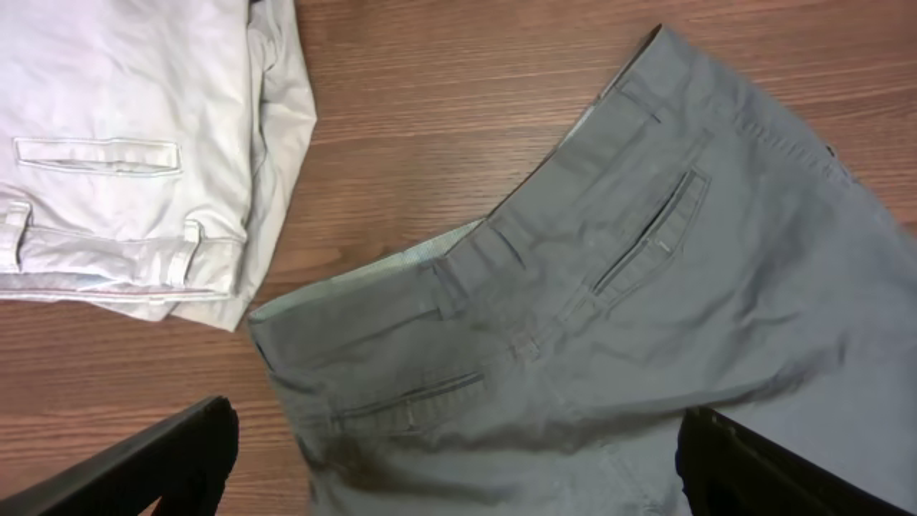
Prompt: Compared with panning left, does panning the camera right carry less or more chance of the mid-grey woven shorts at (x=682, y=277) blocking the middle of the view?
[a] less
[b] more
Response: b

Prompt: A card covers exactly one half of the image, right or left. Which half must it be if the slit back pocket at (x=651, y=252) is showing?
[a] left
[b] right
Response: a

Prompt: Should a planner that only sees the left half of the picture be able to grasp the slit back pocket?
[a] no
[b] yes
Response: a

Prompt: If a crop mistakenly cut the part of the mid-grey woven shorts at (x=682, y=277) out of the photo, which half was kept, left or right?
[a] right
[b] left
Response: b

